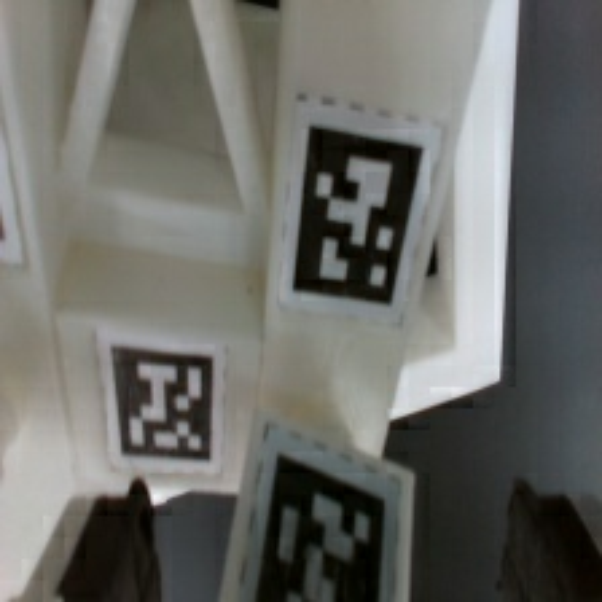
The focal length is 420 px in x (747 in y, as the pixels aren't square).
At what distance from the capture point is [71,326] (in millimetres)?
82

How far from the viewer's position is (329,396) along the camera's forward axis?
0.306 ft

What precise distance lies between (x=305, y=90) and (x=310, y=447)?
0.036 m

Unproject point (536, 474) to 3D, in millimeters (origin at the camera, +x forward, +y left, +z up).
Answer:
(286, -155, -67)

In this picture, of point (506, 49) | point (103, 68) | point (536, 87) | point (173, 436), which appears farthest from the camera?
point (536, 87)

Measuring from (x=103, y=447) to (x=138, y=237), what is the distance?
30 mm

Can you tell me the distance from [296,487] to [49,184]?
0.054 m

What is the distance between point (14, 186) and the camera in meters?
0.070

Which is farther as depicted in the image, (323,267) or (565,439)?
(565,439)

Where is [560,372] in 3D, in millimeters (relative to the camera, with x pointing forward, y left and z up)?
(250, -149, -25)

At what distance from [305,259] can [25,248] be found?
49 mm

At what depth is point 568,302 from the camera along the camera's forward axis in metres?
0.229

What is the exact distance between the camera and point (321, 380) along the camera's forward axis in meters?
0.091

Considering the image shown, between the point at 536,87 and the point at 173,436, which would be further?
the point at 536,87

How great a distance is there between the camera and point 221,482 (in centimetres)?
10.3

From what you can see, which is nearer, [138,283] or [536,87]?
[138,283]

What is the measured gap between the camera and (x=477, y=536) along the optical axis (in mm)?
311

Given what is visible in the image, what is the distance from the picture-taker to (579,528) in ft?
0.233

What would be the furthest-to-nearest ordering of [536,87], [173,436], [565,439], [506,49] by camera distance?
1. [565,439]
2. [536,87]
3. [506,49]
4. [173,436]

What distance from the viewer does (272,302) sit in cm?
8.3

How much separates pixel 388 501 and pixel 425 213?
0.030 meters

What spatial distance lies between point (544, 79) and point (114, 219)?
0.568 feet

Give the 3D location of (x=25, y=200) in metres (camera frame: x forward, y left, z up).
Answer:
(0.072, 0.047, 0.009)
